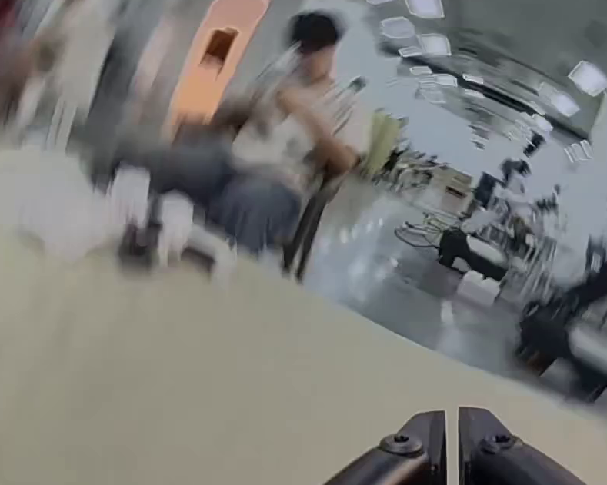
### Would pixel (560, 256) be more than 500 centimeters from the camera in this shot? Format: JSON
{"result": false}

### farther from camera: pixel (529, 330) or pixel (534, 184)? Format: JSON
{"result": "pixel (534, 184)"}

### Between pixel (278, 410) and pixel (415, 430), which is further from where the shot was taken? Format: JSON
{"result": "pixel (278, 410)"}

### Measure the straight-line distance from pixel (415, 430) to pixel (344, 291). Answer in centimeters. Format: JSON
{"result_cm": 238}

